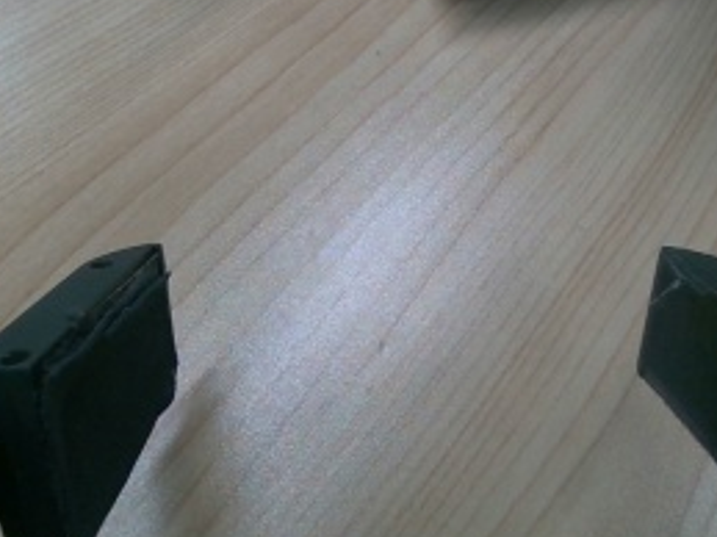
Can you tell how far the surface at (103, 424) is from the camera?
7.7 centimeters.
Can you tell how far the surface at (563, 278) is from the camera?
13.5 centimeters.
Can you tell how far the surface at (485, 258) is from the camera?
13.6 centimeters.
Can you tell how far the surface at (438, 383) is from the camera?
12.2 centimeters.
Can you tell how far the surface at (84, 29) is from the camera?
16.3 centimeters.
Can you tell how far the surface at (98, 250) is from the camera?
13.2 centimeters.
